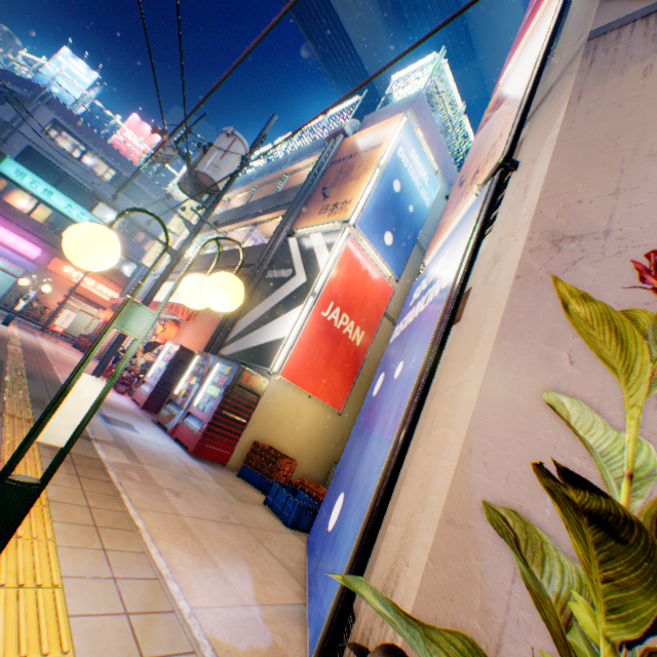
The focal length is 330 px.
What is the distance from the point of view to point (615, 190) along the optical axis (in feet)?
7.13

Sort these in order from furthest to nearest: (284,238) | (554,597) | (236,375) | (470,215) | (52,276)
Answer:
(52,276)
(284,238)
(236,375)
(470,215)
(554,597)

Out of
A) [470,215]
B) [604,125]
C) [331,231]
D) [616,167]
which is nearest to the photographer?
[616,167]

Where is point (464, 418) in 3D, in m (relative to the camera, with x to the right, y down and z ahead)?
(0.85, 0.56, 2.06)

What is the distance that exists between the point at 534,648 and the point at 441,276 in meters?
2.92

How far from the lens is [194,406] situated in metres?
7.52

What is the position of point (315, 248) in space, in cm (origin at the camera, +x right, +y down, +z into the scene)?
(-36, -225, 930)

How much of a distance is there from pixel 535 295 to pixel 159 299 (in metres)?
18.6

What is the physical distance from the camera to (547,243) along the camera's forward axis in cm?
227

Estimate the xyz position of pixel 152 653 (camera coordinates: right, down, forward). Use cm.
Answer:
(-98, 180, 182)

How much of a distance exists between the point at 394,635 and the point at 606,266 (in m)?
2.39

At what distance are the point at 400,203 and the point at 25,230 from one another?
29.9 m

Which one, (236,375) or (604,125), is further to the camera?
(236,375)

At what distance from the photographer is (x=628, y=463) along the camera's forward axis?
3.58ft

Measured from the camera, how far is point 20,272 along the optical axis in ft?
91.2

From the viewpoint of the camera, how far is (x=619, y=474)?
118cm

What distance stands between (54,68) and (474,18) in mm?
31001

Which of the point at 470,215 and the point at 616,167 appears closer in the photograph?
the point at 616,167

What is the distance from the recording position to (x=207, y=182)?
9.06 meters

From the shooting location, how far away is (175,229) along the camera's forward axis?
20.9 meters

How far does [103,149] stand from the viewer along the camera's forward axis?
2828 cm

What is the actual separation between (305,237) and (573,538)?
32.0 feet

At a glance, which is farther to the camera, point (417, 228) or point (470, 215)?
point (417, 228)
